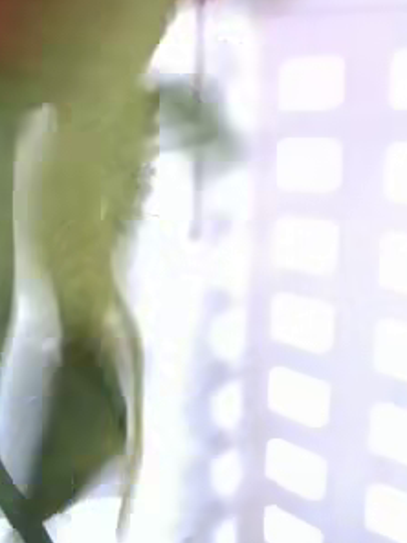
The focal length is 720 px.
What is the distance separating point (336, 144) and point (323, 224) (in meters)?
0.026

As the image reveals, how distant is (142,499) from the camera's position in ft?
0.774

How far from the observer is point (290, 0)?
229 millimetres

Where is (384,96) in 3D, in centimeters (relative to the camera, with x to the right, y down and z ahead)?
(5.3, -5.3, 21.9)

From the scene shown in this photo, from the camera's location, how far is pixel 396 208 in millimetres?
220

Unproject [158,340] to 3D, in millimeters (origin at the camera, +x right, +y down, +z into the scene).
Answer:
(-15, 22, 232)

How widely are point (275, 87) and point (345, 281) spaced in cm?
6.6

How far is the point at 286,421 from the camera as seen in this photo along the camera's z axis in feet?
0.817

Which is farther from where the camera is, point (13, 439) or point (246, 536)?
point (246, 536)

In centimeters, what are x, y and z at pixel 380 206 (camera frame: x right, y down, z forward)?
(5.3, -2.0, 22.3)

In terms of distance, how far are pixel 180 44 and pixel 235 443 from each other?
13.6 centimetres

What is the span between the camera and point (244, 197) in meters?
0.243

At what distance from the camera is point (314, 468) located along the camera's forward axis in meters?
0.245

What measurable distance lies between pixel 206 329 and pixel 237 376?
0.071 ft

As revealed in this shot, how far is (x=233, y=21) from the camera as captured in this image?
231 millimetres

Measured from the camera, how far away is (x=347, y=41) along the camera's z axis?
22.3cm

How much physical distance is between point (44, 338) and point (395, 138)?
4.64 inches

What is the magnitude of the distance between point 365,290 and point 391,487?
59mm

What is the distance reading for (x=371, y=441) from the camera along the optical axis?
230 millimetres
